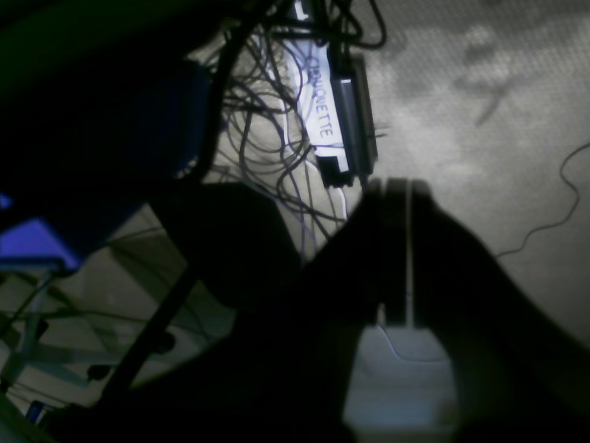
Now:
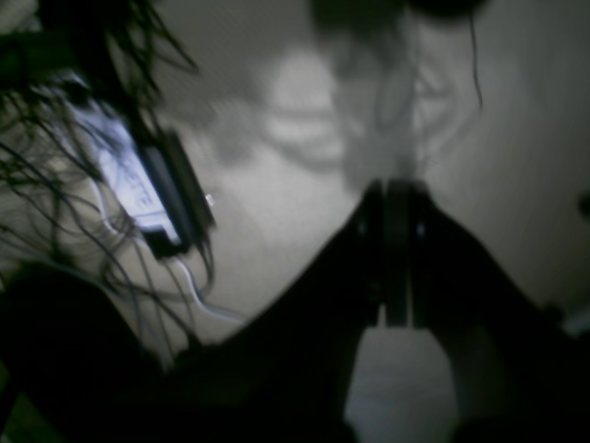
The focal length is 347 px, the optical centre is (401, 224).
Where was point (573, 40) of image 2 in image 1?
out of view
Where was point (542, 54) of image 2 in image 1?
out of view
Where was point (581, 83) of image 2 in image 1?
out of view
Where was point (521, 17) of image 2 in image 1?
out of view
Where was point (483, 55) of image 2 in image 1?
out of view
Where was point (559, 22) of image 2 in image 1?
out of view
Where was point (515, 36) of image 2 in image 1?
out of view
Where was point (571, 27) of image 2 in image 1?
out of view
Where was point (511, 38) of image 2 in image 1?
out of view
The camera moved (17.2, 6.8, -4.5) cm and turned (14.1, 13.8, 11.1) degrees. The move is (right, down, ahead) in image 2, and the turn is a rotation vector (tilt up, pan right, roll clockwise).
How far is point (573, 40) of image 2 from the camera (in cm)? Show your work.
Same point in image 1: out of view, so can't triangulate
Depth ≈ 18.6 cm
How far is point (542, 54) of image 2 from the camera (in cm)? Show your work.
Same point in image 1: out of view, so can't triangulate
Depth ≈ 18.9 cm
